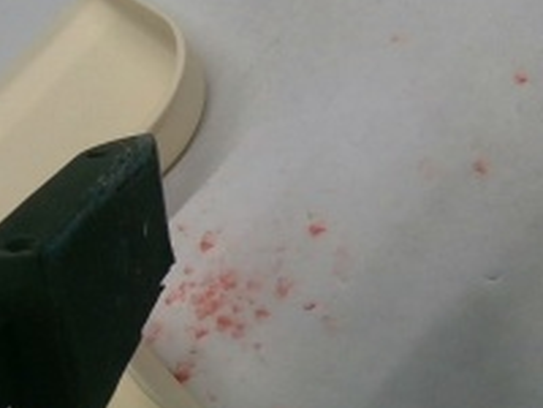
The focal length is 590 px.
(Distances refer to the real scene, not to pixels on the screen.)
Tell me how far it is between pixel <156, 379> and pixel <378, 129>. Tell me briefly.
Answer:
It's about 88 mm.
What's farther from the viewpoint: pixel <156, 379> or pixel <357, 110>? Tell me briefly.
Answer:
Pixel <357, 110> sits farther back.
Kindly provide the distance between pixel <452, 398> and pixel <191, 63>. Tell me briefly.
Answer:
123 mm or so.
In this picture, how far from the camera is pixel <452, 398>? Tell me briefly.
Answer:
Roughly 125 mm.
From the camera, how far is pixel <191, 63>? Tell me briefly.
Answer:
It's roughly 186 mm from the lens.
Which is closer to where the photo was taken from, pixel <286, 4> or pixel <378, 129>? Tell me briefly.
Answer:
Pixel <378, 129>, by the look of it.
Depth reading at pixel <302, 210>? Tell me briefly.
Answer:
163 mm from the camera.
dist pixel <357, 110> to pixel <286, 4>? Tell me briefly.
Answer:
Estimated: 56 mm.
